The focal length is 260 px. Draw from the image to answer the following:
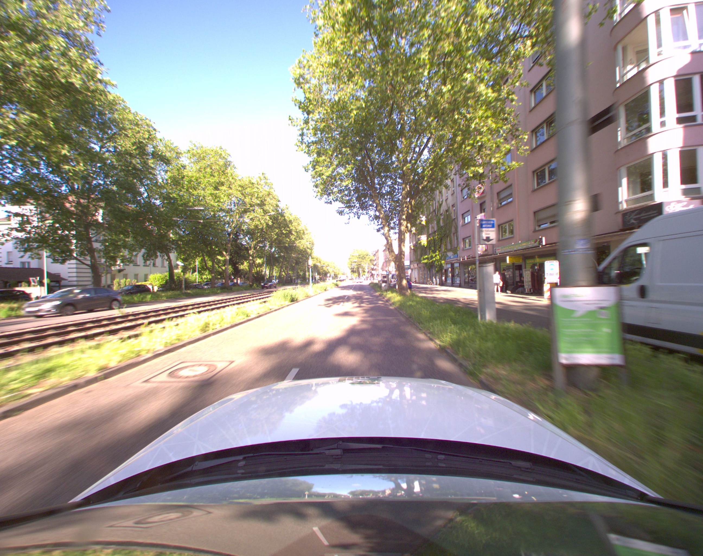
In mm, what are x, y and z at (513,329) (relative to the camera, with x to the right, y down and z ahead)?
(3031, 1004, 5074)

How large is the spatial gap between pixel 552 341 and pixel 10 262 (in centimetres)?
6283

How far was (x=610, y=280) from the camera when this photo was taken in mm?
5104

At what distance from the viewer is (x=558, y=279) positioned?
126 inches

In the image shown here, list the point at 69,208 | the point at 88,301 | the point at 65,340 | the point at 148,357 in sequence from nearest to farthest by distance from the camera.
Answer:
the point at 148,357
the point at 65,340
the point at 88,301
the point at 69,208

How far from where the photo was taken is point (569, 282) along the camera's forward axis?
3.10 m

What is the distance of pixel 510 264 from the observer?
21.9 metres

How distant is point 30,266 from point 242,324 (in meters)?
50.3

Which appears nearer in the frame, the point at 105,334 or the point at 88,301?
the point at 105,334

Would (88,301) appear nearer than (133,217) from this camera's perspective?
Yes

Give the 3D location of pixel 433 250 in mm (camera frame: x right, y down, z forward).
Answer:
(12570, -4082, 42975)

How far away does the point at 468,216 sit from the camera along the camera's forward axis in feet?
97.1

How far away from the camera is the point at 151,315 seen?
45.2ft

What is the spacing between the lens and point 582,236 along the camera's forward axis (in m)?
3.03

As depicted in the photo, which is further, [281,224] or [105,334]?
[281,224]

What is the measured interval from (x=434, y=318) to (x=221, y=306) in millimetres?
15243

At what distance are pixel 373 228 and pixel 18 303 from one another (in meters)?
26.6

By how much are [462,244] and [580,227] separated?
98.1ft

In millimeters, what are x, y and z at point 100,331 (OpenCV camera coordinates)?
(-9082, 1933, 9321)

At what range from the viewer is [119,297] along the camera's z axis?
17.0 m

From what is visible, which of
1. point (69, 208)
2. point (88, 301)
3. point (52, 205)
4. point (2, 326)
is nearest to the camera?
point (2, 326)

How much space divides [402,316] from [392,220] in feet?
39.9

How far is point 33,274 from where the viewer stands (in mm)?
33917
